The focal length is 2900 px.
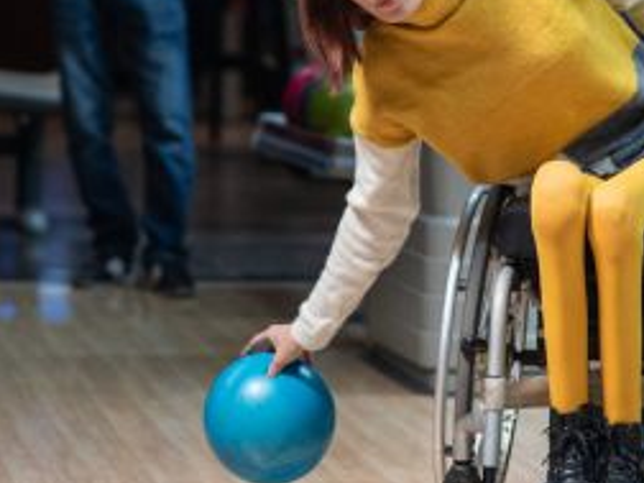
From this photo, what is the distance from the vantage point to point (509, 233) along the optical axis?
14.5 ft

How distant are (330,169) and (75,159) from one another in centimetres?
126

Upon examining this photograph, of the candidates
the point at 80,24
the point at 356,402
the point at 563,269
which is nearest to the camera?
the point at 563,269

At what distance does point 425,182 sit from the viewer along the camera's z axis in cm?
638

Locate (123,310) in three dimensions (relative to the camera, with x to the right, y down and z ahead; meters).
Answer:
(-0.51, 0.18, 7.46)

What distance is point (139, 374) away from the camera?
256 inches

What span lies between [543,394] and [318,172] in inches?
96.9

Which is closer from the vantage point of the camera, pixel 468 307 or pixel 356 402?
pixel 468 307

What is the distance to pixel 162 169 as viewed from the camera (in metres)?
7.68

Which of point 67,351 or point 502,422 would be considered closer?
point 502,422

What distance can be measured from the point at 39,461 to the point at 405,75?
1461 mm

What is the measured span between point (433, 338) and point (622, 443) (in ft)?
6.61

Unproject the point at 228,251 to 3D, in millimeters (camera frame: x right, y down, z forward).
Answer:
(-279, 31, 8680)

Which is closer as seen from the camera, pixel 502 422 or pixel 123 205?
pixel 502 422

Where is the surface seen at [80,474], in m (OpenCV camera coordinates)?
(-0.45, 0.43, 5.38)

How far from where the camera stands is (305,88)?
7.17m

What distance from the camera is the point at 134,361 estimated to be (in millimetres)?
6679

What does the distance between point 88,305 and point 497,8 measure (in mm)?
3382

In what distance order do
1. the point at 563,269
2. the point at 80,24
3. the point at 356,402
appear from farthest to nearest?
1. the point at 80,24
2. the point at 356,402
3. the point at 563,269

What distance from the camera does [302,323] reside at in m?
4.64

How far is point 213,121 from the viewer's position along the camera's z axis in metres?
12.5

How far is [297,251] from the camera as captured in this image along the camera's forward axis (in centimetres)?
871

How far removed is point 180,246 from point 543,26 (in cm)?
346
